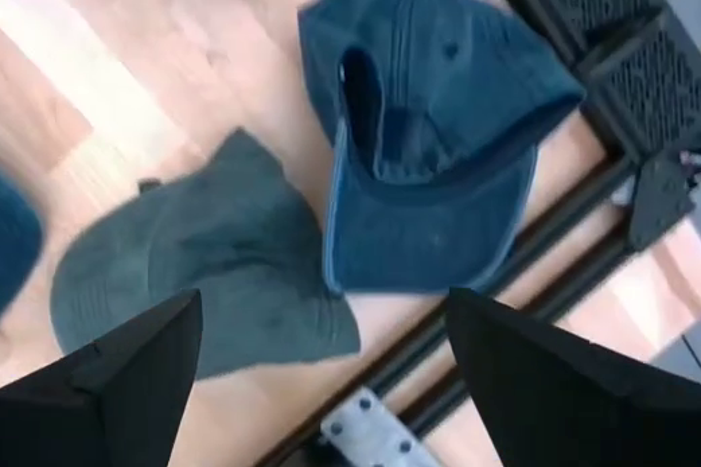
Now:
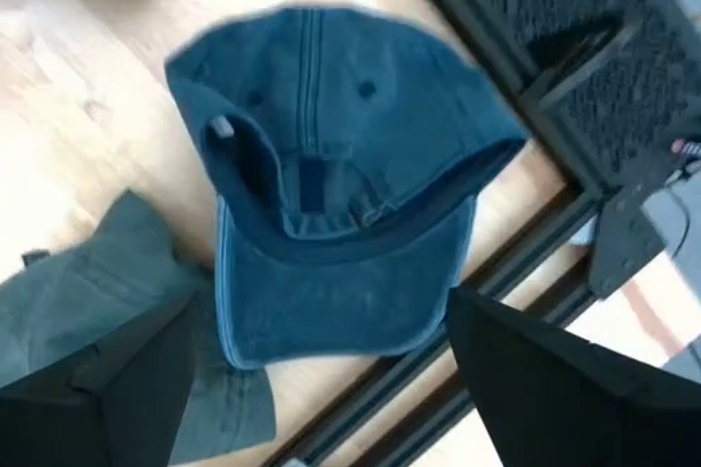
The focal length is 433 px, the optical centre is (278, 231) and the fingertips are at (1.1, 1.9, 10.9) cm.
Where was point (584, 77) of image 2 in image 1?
[629, 52]
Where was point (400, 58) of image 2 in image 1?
[477, 29]
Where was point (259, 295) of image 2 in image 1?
[349, 225]
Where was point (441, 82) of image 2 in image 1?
[510, 50]
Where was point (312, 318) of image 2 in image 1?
[388, 253]
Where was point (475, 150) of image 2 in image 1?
[540, 104]
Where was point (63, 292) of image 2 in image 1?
[183, 209]
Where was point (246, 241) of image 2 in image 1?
[348, 169]
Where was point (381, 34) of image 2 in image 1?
[464, 7]
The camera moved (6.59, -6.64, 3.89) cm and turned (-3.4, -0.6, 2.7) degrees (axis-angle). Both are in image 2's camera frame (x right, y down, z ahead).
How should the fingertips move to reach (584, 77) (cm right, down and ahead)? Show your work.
Match in image 1: (629, 52)
Lens distortion: small
Corrected for the turn = (629, 52) rotated by (3.4, 0.6, -2.7) degrees = (637, 2)
Shift in y = 2 - 77 = -75 px
Pixels from centre = 2 - 231 = -229 px
Depth = (focal length * move down - pixels from centre * move ahead) / shift = (433 * (-6.64) - (-229) * 3.89) / (-75) = (-2875.12 - (-890.81)) / (-75) = -1984.31 / (-75) = 26.5 cm
Right of the camera ≈ 19.0 cm
Down from the camera ≈ -9.6 cm
From the fingertips = (right, down, depth) - fingertips = (19.0, -9.6, 26.5) - (1.1, 1.9, 10.9) = (17.9, -11.5, 15.6) cm
Between the fingers? no
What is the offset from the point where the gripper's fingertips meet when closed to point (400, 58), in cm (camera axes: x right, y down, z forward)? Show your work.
Match in image 1: (477, 29)
Lens distortion: small
Corrected for the turn = (477, 29) rotated by (3.4, 0.6, -2.7) degrees = (478, -14)
Shift in x = 478 - 400 = 78 px
Pixels from centre = 478 - 278 = 200 px
Depth = (focal length * move right - pixels from centre * move ahead) / shift = (433 * 6.59 - 200 * 3.89) / 78 = (2853.47 - 778) / 78 = 2075.47 / 78 = 26.6 cm
Right of the camera = (x - centre x) * depth / focal length = (400 - 278) * 26.6 / 433 = 7.5 cm
Down from the camera = (y - centre y) * depth / focal length = (58 - 231) * 26.6 / 433 = -10.6 cm
From the fingertips = (right, down, depth) - fingertips = (7.5, -10.6, 26.6) - (1.1, 1.9, 10.9) = (6.4, -12.5, 15.7) cm
Between the fingers? no
